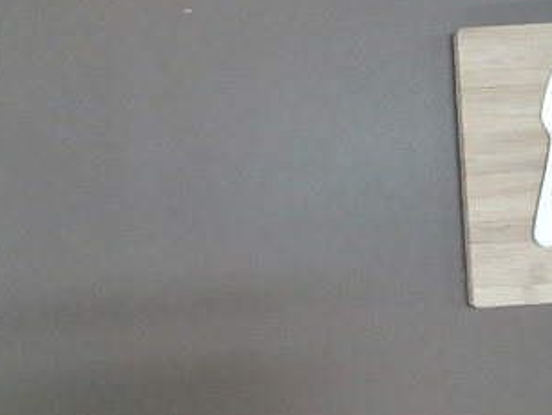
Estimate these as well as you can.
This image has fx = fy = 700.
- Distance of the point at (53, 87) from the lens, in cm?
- about 61.1 cm
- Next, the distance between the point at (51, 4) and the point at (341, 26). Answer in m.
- about 0.249 m
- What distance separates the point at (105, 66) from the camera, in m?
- about 0.609 m
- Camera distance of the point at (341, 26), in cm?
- about 60.2 cm
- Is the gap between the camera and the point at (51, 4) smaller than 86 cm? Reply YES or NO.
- YES
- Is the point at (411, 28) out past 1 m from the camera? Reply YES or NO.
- NO
